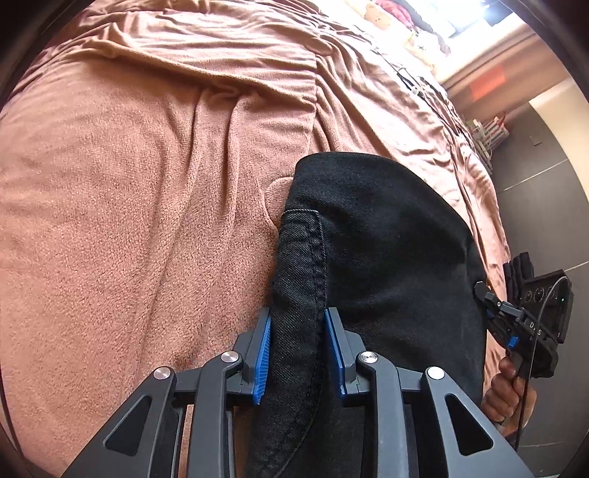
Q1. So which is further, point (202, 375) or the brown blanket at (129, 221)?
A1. brown blanket at (129, 221)

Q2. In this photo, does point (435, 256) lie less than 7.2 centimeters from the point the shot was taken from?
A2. no

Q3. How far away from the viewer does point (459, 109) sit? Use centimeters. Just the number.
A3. 102.9

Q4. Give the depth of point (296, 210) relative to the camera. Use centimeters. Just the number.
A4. 13.2

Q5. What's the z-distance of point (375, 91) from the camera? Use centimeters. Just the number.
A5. 29.6

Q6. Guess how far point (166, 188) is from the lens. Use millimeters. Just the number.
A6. 112

